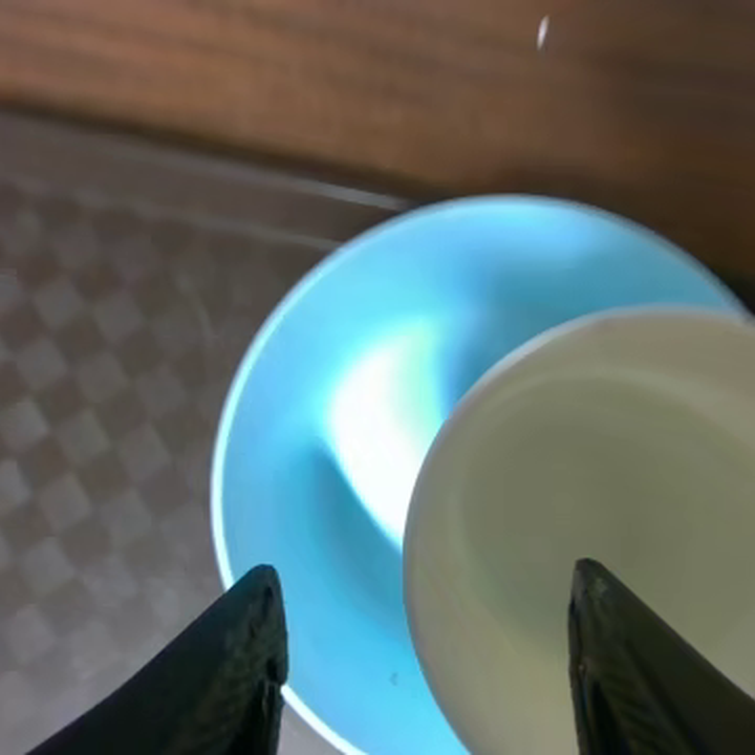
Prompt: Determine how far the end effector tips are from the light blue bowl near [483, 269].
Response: 0.082 m.

